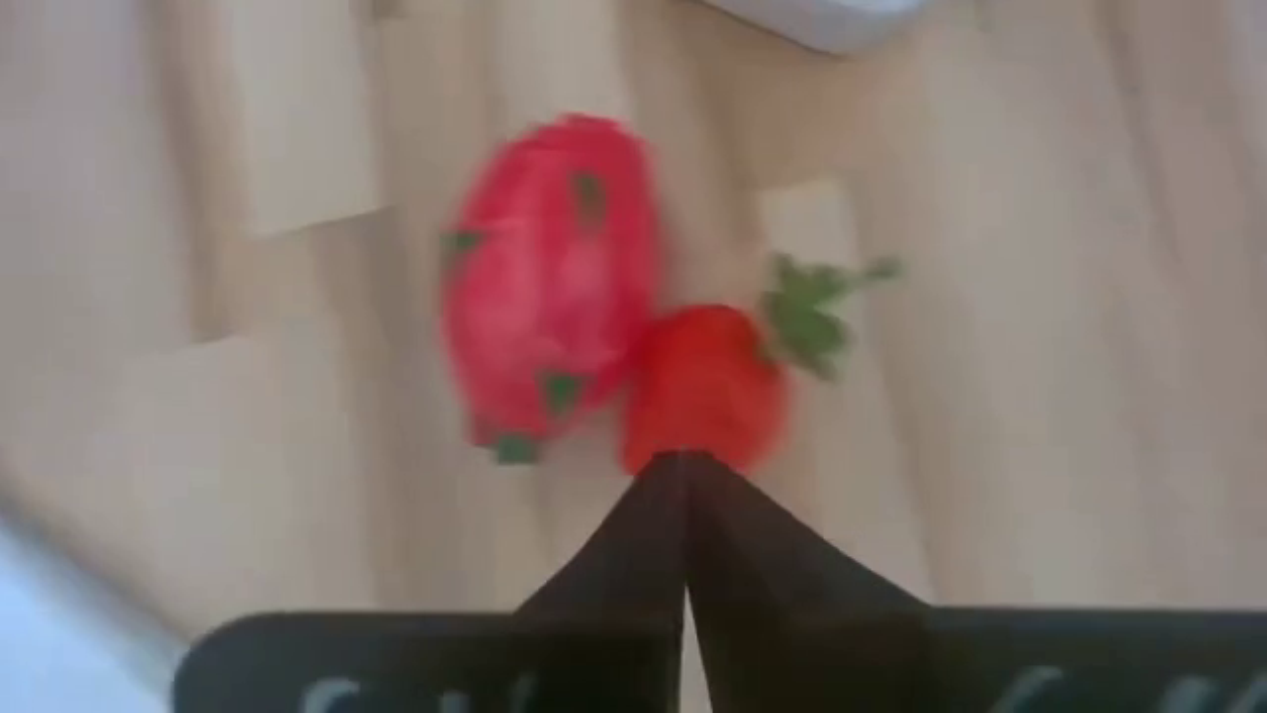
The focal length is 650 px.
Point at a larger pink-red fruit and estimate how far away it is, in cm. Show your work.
Position in the image: (549, 280)
Edges: (550, 125), (550, 434)
Span in pixels = 434 - 125 = 309 px
Physical span ~ 6.4 cm
Distance = focal length * physical span / span in pixels = 650 * 6.4 / 309 = 13.5 cm
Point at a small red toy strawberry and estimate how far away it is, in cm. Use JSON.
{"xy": [699, 391], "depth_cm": 13.1}
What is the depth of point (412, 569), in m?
0.171
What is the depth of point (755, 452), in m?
0.138
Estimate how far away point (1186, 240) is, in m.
0.148
